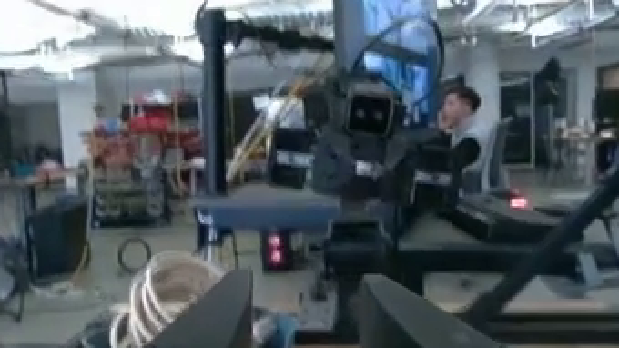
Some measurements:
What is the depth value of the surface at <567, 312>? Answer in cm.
62 centimeters
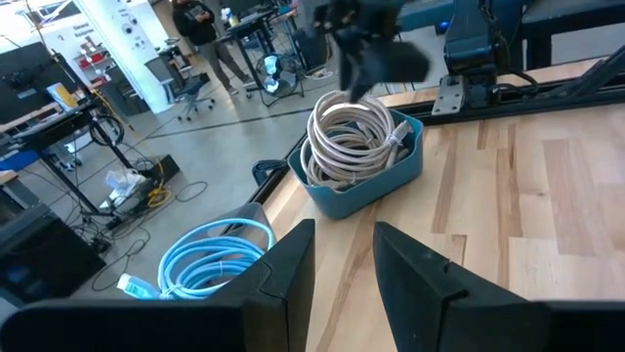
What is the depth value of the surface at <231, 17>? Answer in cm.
386 centimeters
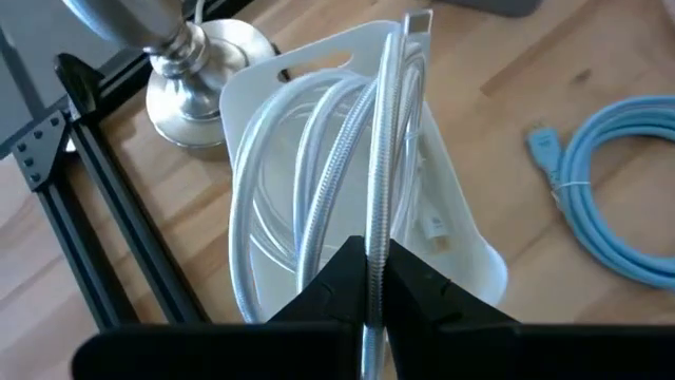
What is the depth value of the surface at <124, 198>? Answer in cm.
31 centimeters
